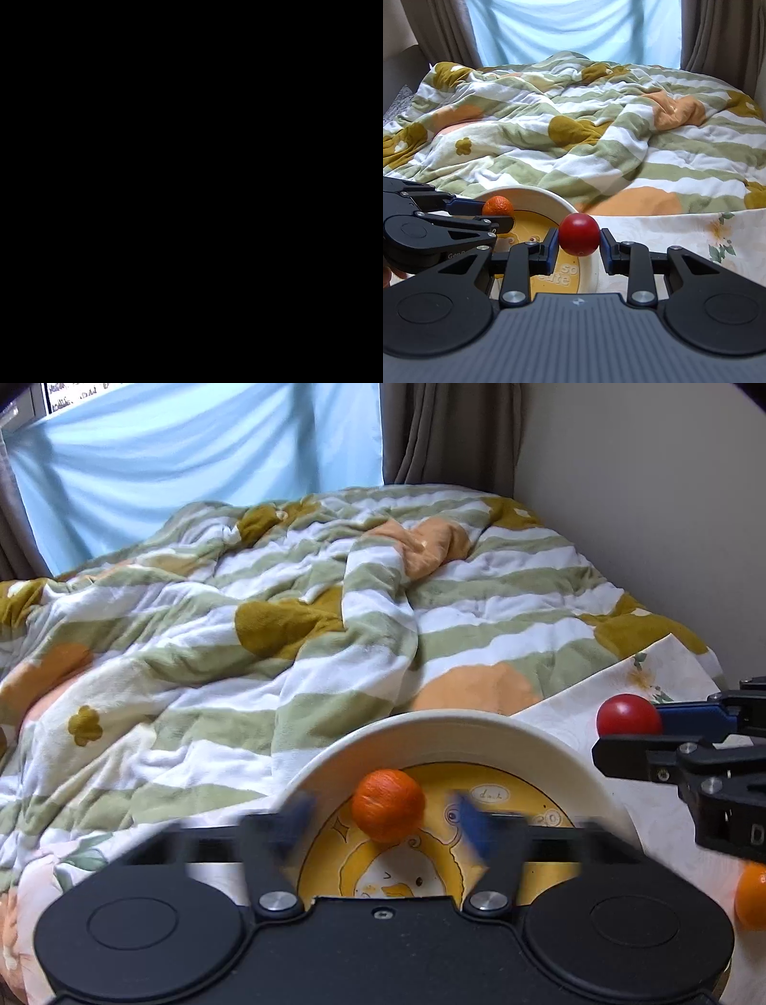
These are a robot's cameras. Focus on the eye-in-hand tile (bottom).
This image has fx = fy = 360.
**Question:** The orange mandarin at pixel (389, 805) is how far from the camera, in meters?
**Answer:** About 0.163 m.

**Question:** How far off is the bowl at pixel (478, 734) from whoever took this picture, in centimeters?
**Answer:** 18.9 cm, roughly.

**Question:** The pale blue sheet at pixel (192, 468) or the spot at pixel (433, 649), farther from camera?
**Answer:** The farther one is the pale blue sheet at pixel (192, 468).

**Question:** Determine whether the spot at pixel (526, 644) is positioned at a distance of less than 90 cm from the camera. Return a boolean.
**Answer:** true

